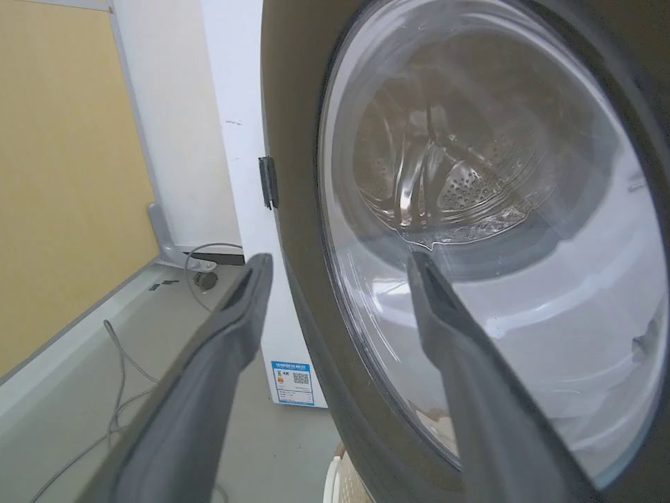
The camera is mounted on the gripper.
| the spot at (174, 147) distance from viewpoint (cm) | 101.4 |
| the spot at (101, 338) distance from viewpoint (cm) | 90.8 |
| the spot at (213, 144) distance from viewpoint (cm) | 98.5 |
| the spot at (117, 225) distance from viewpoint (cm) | 94.4 |
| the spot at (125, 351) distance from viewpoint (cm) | 86.2 |
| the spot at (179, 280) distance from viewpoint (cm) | 113.6 |
